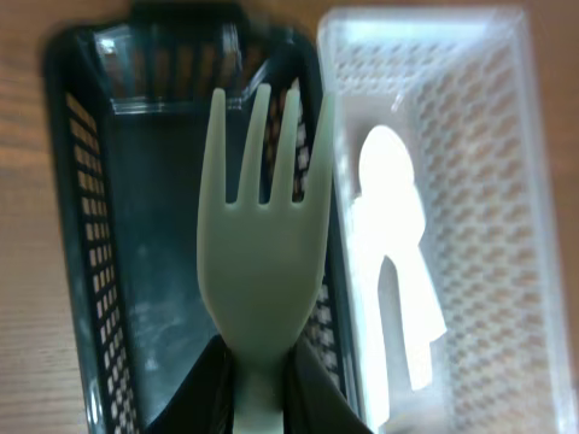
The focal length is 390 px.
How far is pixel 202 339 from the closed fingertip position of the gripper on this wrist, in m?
0.175

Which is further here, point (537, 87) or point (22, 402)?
point (537, 87)

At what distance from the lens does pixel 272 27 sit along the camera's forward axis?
0.612 feet

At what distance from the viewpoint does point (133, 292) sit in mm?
241

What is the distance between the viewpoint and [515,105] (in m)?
0.241

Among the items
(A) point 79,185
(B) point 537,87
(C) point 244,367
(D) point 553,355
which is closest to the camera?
(C) point 244,367

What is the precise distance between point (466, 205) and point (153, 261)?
219 millimetres

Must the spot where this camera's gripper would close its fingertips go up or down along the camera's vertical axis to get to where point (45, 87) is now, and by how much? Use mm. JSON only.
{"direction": "up", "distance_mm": 89}

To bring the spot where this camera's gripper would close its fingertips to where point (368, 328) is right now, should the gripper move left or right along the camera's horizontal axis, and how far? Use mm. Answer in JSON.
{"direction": "right", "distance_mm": 68}

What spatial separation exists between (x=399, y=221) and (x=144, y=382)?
8.43 inches

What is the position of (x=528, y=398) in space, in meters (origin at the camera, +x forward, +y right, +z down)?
(0.272, 0.157, 0.120)

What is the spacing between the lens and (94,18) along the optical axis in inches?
9.47

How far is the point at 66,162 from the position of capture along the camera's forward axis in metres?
0.159

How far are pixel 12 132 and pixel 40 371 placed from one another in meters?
0.149

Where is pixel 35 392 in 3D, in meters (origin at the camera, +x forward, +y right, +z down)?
(0.226, -0.156, 0.108)

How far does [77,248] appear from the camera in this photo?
0.160 m

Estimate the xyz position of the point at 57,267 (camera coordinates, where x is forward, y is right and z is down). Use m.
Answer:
(0.231, -0.145, 0.031)

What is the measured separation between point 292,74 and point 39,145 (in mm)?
160

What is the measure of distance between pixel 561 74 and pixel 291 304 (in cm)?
40.1

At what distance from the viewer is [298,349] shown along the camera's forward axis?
8.3 centimetres

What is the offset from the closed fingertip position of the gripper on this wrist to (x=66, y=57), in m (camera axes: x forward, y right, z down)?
(0.067, -0.087, -0.104)

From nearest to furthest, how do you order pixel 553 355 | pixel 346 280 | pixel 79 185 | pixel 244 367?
pixel 244 367, pixel 79 185, pixel 346 280, pixel 553 355

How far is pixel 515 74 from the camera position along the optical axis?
23.8 cm

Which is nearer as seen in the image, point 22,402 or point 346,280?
point 346,280

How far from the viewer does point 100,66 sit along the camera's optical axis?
0.615 feet

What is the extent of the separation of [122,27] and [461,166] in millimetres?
231

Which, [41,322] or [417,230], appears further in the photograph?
[417,230]
